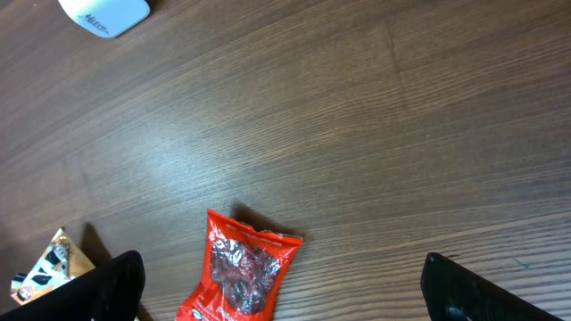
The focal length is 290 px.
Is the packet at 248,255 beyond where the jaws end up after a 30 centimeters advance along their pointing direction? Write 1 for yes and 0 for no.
0
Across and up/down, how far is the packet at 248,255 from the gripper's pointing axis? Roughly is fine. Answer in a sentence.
In the tool frame, pointing the fingers straight at the packet at 248,255 calls for a shift of 4 centimeters to the left and 15 centimeters down.
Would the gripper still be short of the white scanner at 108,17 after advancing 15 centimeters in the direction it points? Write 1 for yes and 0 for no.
1
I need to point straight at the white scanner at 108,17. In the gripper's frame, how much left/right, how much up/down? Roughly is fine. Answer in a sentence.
To line the gripper up with the white scanner at 108,17 in its own frame, it should move 22 centimeters to the left and 8 centimeters up.
